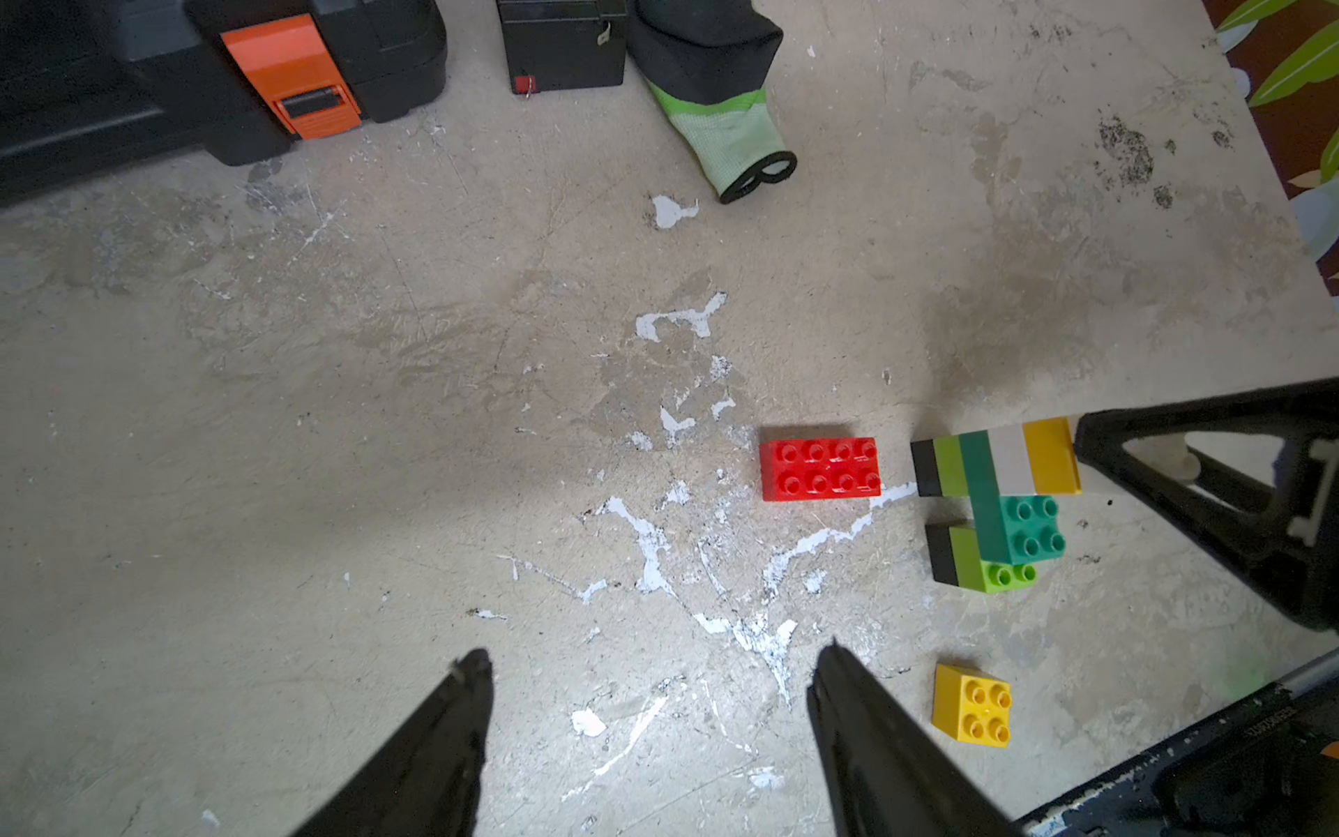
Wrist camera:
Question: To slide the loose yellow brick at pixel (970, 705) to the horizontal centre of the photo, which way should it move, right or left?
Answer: left

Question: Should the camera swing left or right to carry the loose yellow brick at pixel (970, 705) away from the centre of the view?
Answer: left

